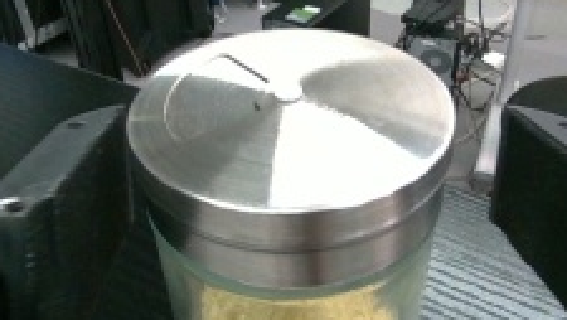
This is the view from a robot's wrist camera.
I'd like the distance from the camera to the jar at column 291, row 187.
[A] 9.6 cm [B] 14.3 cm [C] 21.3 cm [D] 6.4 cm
D
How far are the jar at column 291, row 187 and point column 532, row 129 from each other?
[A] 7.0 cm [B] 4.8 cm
B
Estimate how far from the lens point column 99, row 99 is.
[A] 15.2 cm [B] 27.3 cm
B
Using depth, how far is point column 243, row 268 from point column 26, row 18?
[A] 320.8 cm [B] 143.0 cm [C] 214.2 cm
C
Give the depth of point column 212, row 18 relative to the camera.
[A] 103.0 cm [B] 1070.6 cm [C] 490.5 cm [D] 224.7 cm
D
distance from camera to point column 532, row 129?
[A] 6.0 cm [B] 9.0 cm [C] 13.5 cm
B
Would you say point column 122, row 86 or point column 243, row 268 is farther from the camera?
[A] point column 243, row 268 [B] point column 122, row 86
B
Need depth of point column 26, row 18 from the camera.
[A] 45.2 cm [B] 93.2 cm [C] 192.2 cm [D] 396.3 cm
C
